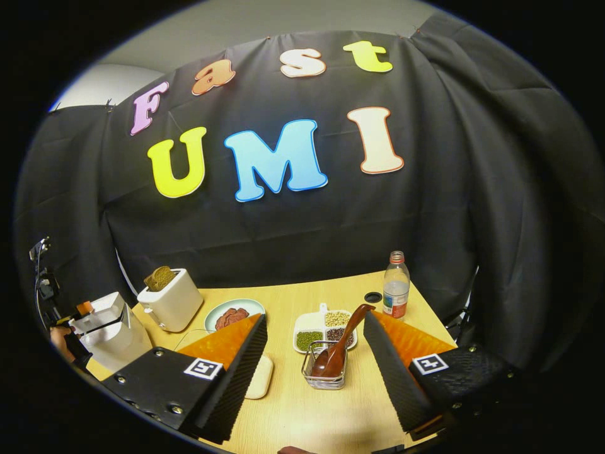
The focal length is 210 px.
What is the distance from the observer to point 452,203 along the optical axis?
23.70 inches

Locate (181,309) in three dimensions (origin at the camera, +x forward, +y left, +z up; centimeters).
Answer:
(51.4, 39.2, -29.3)

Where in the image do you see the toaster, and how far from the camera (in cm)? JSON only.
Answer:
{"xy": [171, 299], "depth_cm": 48.5}

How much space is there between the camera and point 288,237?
77.5 cm

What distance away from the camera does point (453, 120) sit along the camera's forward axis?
1.714ft

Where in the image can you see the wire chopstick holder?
[324,366]

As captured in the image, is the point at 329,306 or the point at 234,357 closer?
the point at 234,357

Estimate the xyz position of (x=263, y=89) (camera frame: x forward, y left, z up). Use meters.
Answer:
(0.630, 0.165, 0.632)

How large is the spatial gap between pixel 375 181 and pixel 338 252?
0.342m

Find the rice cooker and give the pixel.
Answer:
[109,333]

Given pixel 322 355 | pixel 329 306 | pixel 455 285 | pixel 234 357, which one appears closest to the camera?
pixel 234 357

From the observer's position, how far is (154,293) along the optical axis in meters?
0.453

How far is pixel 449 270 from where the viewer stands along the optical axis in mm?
631

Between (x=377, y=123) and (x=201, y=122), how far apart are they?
0.706m

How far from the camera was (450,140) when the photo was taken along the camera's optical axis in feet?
1.815

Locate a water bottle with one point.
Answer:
(396, 284)

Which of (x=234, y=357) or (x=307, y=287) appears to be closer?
(x=234, y=357)

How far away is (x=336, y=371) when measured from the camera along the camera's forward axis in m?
0.257

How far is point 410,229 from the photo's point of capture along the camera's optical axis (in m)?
0.719

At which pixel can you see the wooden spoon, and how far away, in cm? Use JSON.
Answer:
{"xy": [342, 343], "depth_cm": 29.3}

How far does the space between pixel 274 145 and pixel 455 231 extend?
0.779m

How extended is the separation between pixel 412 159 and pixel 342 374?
2.568ft
